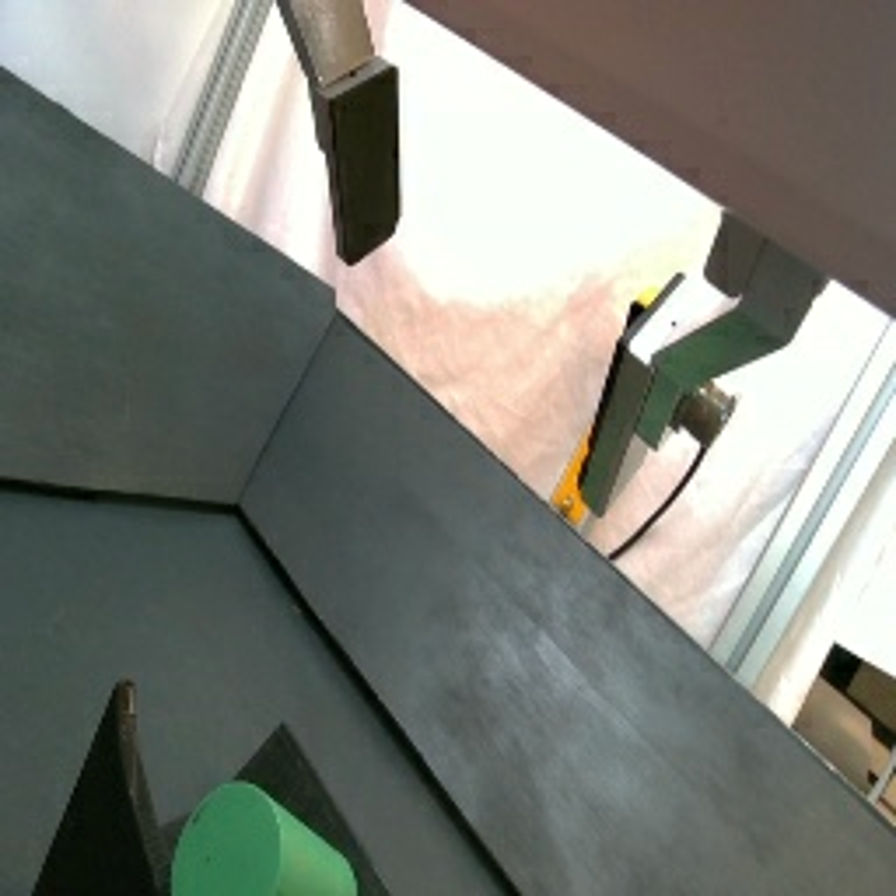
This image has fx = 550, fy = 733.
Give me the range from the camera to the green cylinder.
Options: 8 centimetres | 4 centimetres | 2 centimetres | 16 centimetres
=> 16 centimetres
